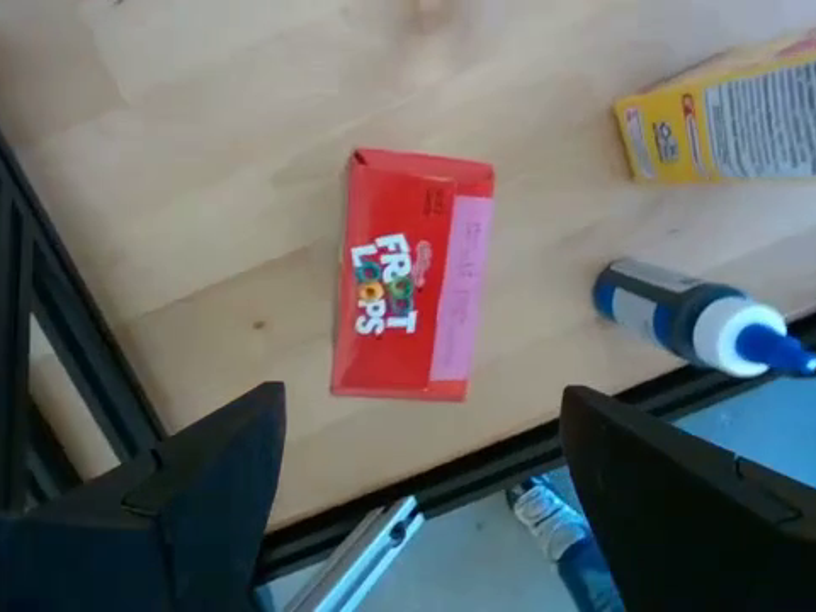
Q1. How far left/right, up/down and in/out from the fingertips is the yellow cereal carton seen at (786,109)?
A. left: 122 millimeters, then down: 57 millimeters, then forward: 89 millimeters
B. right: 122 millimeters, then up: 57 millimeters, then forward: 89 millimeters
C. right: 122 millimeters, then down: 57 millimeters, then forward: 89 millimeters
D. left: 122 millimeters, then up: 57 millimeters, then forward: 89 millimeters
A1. B

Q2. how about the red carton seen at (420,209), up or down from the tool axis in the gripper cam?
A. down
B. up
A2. B

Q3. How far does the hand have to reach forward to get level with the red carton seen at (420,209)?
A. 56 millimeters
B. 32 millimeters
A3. A

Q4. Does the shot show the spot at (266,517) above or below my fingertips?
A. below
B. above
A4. A

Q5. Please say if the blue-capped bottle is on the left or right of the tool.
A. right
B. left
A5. A

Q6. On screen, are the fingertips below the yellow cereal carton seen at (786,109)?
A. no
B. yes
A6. B

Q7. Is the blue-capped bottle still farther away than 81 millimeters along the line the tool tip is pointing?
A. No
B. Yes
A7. B

